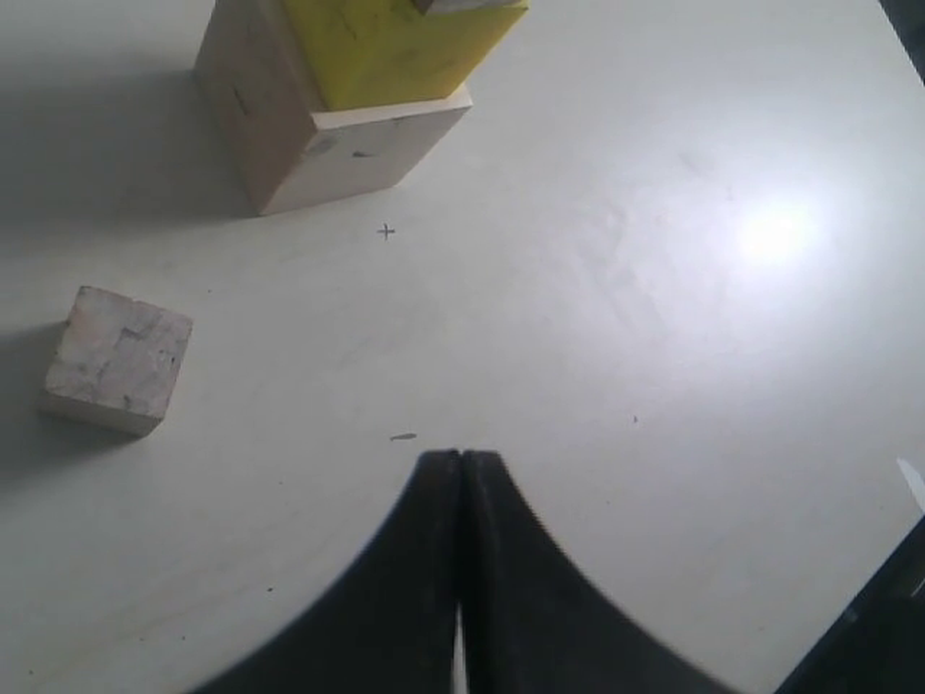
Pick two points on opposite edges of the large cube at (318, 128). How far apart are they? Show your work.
Real size: about 10.7 cm
Edge pixels: (196, 72), (408, 171)
Apparent size = sqrt((408 - 196)^2 + (171 - 72)^2) = 234 px
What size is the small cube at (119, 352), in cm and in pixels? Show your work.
Real size: about 4.6 cm
Edge pixels: (97, 423), (135, 301)
Apparent size = sqrt((135 - 97)^2 + (423 - 301)^2) = 128 px
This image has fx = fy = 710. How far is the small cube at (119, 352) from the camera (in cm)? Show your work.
Distance from the camera = focal length * real size / apparent size = 710 * 4.6 / 128 = 25.5 cm
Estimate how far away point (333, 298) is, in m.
0.337
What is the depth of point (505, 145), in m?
0.427
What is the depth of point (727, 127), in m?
0.555
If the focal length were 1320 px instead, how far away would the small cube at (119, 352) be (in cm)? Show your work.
Distance from the camera = focal length * real size / apparent size = 1320 * 4.6 / 128 = 47.4 cm
